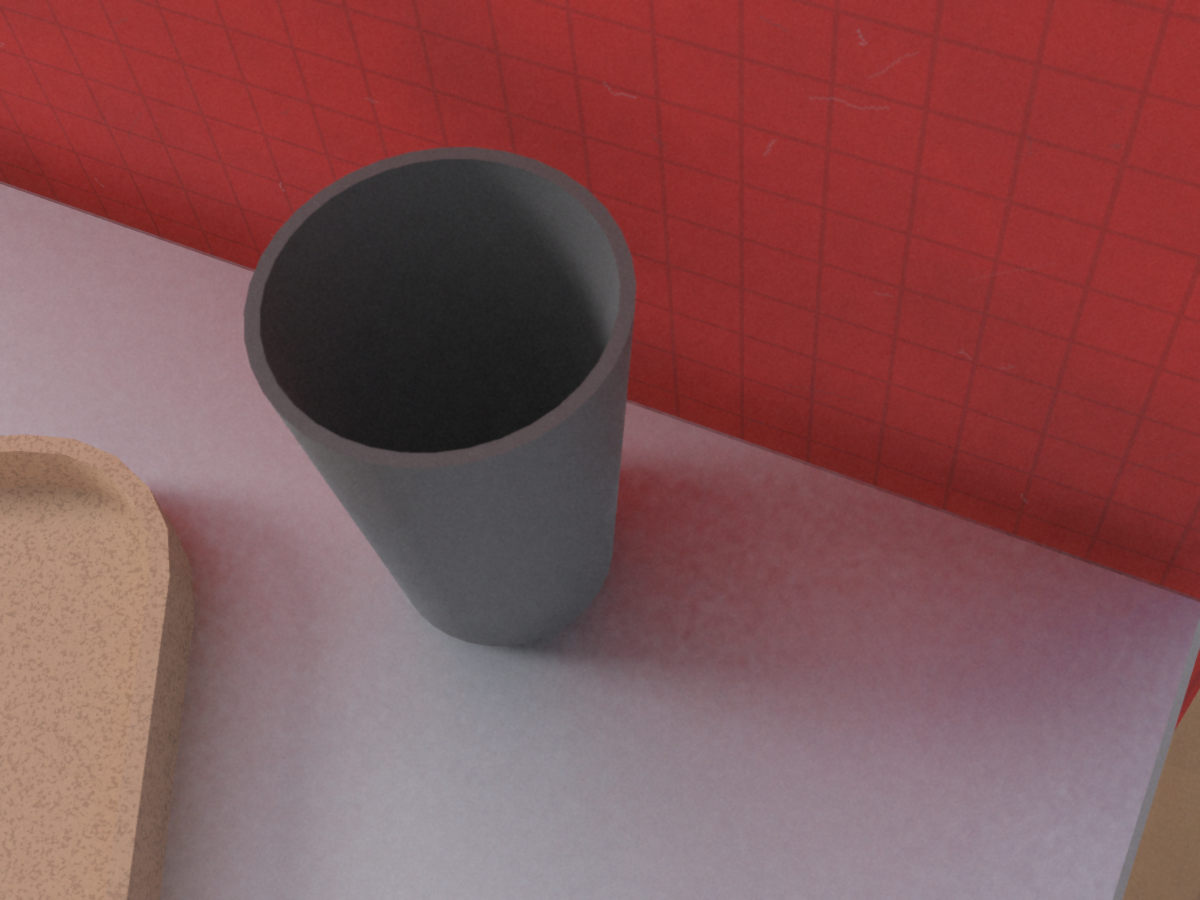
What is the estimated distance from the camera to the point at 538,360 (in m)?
0.364

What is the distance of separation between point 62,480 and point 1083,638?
0.790ft

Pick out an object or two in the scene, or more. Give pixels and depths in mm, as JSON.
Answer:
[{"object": "cup", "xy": [458, 357], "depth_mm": 367}]

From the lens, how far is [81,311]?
433 millimetres

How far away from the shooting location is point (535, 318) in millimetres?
353

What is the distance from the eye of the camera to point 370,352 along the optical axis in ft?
1.151

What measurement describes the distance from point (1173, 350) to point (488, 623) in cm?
15.3

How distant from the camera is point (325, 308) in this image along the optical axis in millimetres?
332

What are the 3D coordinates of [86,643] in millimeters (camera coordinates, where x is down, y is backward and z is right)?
(44, -380, -118)

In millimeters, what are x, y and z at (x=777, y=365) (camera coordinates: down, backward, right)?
(-20, -396, 42)

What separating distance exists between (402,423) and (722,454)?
7.8cm

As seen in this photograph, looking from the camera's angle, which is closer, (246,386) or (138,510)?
(138,510)

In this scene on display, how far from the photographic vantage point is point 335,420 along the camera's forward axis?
1.124 feet

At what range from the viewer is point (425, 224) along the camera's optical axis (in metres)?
0.334

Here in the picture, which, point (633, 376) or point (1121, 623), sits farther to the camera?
point (633, 376)

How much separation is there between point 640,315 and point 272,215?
109 millimetres

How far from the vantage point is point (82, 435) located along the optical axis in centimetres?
41.3

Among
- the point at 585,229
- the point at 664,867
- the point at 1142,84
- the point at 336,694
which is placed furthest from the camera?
the point at 336,694
